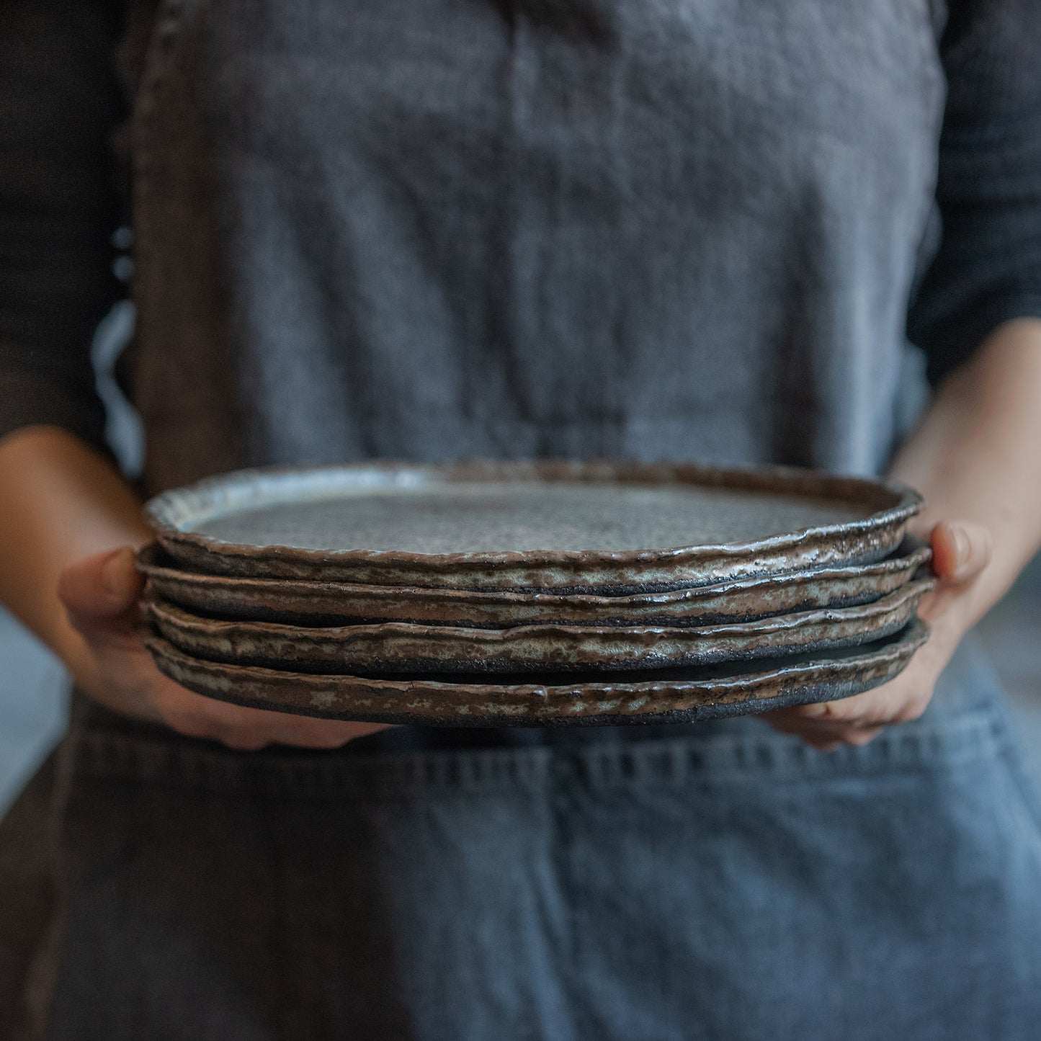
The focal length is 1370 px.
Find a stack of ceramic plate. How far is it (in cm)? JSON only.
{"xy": [533, 593], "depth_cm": 44.2}
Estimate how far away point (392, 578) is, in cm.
45.1
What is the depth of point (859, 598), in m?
0.48
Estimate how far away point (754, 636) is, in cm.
45.1
